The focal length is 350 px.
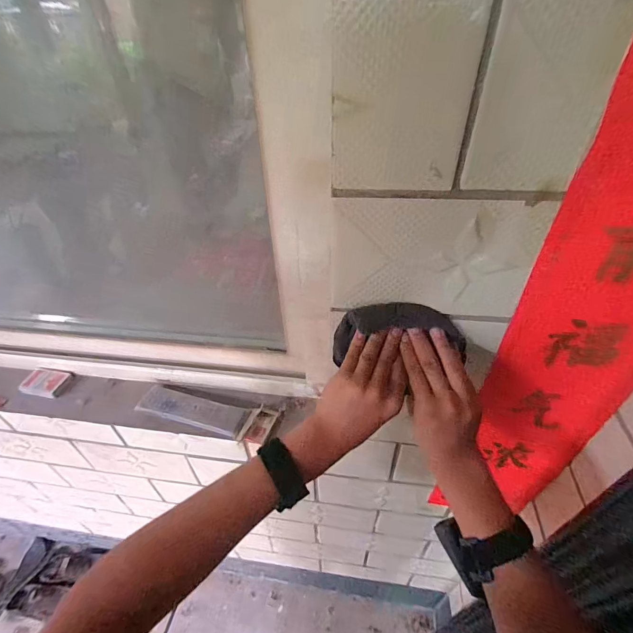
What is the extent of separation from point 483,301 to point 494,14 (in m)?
0.238

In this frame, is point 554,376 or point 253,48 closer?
point 253,48

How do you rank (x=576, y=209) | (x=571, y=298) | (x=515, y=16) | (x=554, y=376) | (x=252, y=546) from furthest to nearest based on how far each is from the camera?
(x=252, y=546), (x=554, y=376), (x=571, y=298), (x=576, y=209), (x=515, y=16)

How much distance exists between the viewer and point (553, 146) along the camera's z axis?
279 millimetres

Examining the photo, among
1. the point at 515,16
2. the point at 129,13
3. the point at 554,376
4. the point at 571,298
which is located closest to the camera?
the point at 515,16

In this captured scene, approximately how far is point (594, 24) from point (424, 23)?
107mm

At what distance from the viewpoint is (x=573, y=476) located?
528 mm

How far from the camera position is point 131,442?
699 mm

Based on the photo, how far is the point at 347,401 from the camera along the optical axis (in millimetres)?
350

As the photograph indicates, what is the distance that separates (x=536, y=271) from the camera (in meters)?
0.348

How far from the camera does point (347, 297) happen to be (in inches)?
15.56

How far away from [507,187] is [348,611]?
1.408 metres

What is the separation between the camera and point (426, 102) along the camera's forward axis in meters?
0.273

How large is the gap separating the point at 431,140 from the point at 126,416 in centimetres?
70.1

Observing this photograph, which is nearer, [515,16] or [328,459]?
[515,16]

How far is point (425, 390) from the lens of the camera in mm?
362

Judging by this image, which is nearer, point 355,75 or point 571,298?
point 355,75

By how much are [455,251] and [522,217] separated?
6.1 centimetres

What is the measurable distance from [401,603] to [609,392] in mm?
1140

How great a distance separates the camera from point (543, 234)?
1.062 ft

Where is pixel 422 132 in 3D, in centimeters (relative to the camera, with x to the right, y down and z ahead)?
(8.5, -14.9, 28.6)

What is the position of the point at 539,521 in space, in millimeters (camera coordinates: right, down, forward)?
(378, 347, 605)

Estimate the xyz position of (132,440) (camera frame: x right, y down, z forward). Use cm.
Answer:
(-36.9, 24.7, 69.9)
